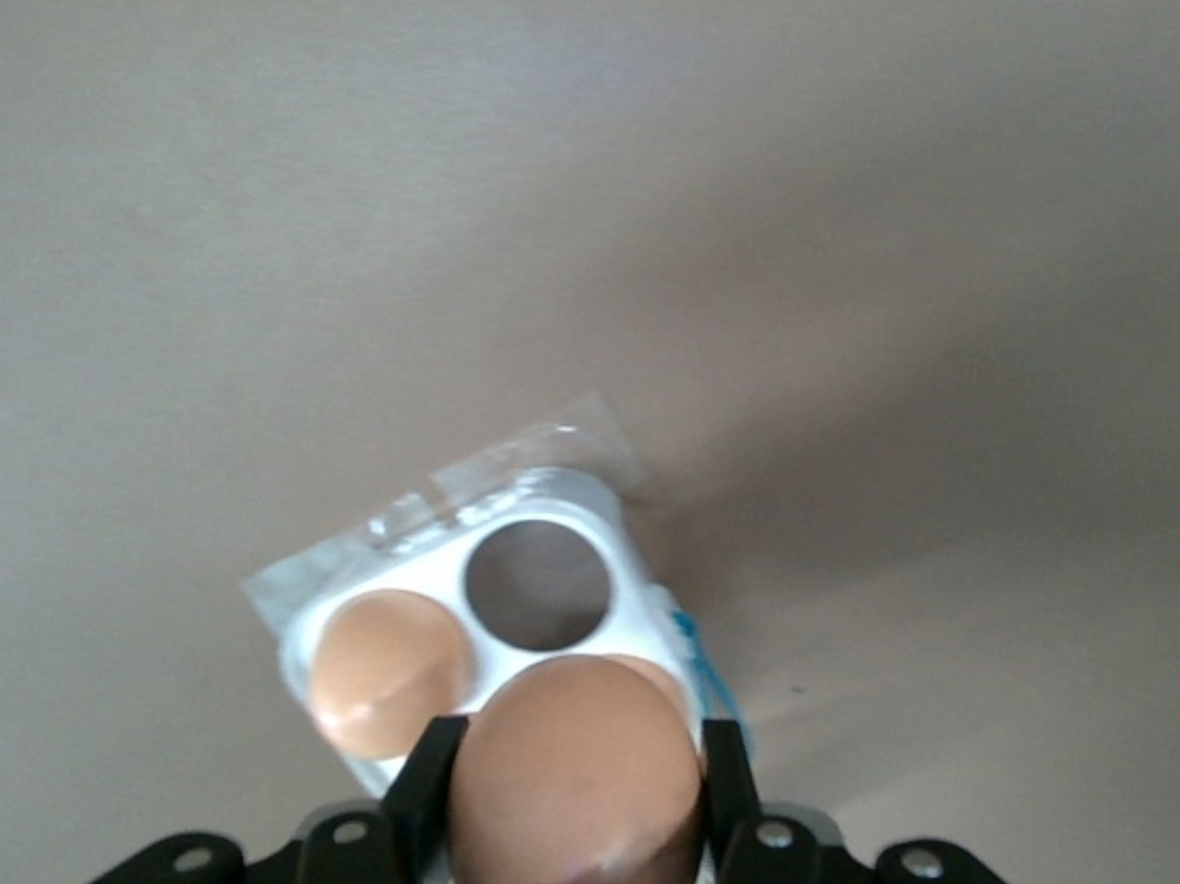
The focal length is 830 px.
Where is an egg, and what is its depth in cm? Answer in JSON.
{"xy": [574, 795], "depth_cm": 12.6}
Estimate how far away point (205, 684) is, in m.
0.27
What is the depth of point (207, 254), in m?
0.23
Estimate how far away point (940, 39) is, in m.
0.21
